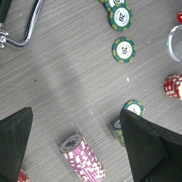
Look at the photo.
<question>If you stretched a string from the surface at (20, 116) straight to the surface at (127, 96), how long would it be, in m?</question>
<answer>0.195 m</answer>
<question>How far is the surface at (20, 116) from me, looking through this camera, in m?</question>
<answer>0.115 m</answer>
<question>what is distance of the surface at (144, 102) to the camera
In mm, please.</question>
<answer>288 mm</answer>
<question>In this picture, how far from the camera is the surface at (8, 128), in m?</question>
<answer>0.095 m</answer>
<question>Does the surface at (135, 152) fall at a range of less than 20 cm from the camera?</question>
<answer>yep</answer>
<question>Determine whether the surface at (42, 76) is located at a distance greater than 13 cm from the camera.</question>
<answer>yep</answer>
